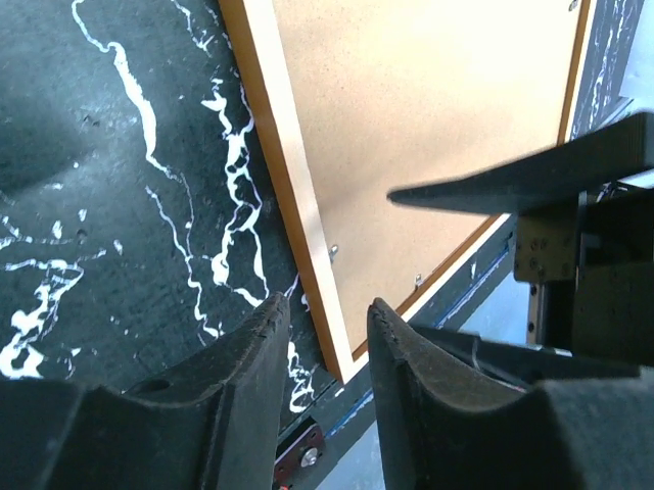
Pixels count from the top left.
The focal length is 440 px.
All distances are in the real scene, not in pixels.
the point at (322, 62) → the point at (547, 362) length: 18.7 cm
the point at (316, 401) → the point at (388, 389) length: 33.4 cm
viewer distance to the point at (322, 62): 24.4 cm
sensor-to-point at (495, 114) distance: 41.5 cm
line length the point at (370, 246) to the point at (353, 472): 32.1 cm
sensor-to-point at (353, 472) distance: 52.1 cm
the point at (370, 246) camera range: 34.7 cm
